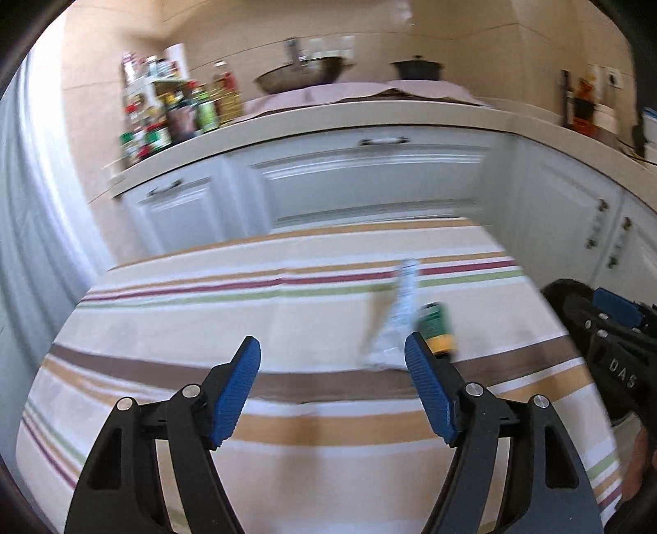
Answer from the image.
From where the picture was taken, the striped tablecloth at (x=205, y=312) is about 26.3 centimetres away.
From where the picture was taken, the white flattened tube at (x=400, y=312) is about 19.8 centimetres away.
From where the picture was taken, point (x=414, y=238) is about 32.9 centimetres away.
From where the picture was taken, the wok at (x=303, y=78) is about 58.3 centimetres away.
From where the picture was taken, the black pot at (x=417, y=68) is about 59.8 centimetres away.
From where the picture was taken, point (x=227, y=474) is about 12.6 centimetres away.
